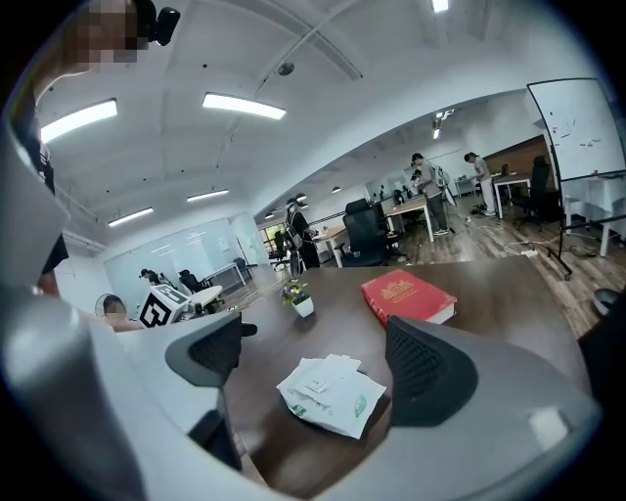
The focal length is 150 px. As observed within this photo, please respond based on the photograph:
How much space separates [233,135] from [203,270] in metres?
4.111

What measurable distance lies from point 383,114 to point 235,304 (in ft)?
16.568

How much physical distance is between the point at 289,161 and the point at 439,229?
13.085 ft

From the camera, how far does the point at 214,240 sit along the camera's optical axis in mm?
4593

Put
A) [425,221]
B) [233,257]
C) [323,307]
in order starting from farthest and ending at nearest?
[233,257] → [425,221] → [323,307]

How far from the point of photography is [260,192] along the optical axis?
16.401 feet

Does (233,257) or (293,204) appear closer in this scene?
(293,204)

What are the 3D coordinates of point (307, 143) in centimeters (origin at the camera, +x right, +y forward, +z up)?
(-13.6, 311.1, 242.2)

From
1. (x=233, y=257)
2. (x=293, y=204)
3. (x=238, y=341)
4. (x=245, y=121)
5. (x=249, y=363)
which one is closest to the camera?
(x=238, y=341)

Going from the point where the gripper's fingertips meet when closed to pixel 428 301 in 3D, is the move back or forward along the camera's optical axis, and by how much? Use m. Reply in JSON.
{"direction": "forward", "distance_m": 0.200}

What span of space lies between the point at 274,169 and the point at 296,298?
4.497 meters

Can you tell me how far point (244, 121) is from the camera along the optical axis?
253.6 cm

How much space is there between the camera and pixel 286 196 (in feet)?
15.281

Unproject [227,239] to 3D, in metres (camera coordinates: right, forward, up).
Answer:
(-3.090, 4.877, 0.210)

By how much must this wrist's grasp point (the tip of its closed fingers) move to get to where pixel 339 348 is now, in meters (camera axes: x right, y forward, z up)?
(0.078, 0.240, -0.226)

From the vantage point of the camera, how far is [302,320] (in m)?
0.534

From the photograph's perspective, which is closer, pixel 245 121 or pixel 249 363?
pixel 249 363

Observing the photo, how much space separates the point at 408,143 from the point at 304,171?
136.42 inches

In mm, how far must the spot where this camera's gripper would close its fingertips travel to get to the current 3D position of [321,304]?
531

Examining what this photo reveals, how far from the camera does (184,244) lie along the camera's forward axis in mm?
3903

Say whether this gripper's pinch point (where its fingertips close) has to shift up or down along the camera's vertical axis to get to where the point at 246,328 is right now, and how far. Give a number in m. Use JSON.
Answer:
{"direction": "down", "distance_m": 0.118}

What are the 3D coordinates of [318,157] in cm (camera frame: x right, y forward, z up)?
(11.5, 309.0, 201.6)

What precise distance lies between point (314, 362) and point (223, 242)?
18.081 ft

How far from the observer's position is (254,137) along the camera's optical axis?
3.253 meters

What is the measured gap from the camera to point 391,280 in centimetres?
48.2

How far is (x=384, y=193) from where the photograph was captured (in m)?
4.798

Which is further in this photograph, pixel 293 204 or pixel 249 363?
pixel 293 204
